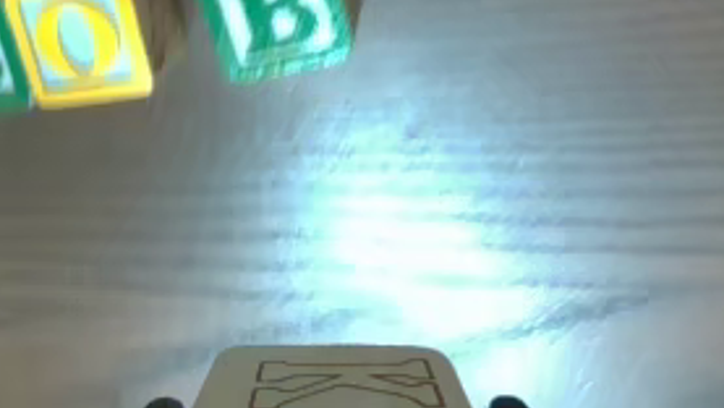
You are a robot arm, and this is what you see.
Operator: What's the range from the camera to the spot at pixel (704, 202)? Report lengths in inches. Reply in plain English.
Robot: The spot at pixel (704, 202) appears at a camera distance of 9.0 in.
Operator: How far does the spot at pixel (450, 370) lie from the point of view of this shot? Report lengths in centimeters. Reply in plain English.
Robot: In camera coordinates, the spot at pixel (450, 370) has a depth of 10.0 cm.
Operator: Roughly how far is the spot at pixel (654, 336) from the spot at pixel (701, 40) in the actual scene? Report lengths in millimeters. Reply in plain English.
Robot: distance from the spot at pixel (654, 336) to the spot at pixel (701, 40) is roughly 89 mm
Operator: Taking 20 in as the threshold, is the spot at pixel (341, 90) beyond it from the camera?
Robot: No.
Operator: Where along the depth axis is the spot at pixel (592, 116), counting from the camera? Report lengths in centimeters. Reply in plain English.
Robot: The spot at pixel (592, 116) is at a depth of 21.9 cm.
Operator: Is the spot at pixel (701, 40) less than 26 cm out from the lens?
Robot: Yes.
